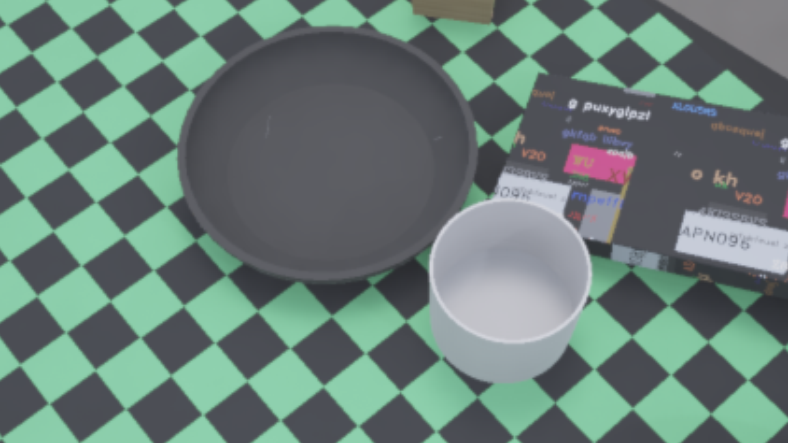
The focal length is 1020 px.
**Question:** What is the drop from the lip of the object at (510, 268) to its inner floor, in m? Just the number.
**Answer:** 0.044

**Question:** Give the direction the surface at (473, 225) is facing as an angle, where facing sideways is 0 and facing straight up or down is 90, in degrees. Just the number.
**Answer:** 1

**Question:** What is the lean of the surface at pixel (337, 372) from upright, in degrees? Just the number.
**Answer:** 90

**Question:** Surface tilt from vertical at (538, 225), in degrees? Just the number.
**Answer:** 1

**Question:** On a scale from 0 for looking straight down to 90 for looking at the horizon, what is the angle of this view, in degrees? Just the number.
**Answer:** 29

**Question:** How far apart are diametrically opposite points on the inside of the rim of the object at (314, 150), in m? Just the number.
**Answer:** 0.139

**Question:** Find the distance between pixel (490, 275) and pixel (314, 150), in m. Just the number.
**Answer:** 0.115

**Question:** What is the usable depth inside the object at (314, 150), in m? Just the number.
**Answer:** 0.021

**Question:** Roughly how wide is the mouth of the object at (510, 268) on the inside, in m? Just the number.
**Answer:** 0.068

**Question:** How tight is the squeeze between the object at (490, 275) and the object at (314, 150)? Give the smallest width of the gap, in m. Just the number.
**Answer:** 0.008

